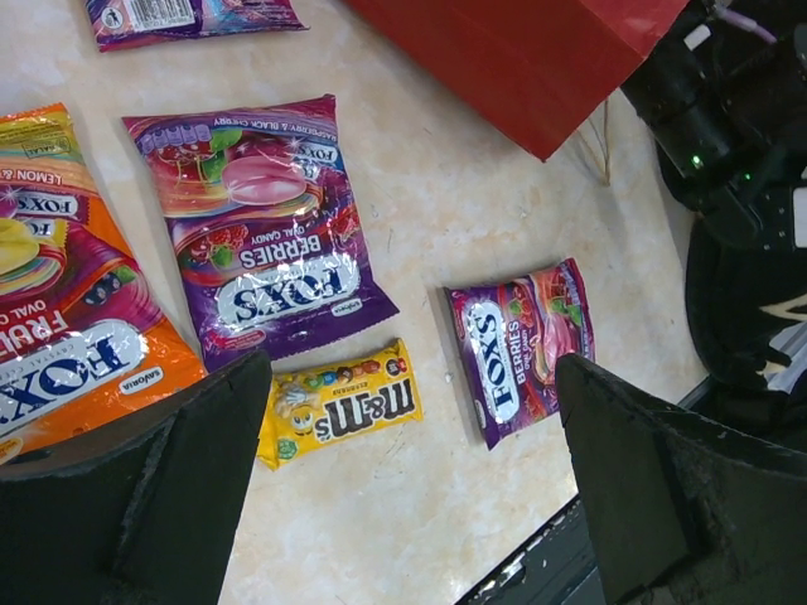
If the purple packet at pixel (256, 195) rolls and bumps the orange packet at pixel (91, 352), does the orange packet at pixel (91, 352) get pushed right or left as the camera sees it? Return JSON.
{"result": "left"}
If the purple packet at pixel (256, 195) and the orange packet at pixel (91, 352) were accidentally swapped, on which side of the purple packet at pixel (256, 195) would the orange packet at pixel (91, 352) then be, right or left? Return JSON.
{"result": "right"}
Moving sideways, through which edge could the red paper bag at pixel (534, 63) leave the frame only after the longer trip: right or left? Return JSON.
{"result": "left"}
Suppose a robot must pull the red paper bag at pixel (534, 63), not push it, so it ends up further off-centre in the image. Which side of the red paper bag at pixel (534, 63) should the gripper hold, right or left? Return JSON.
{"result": "right"}
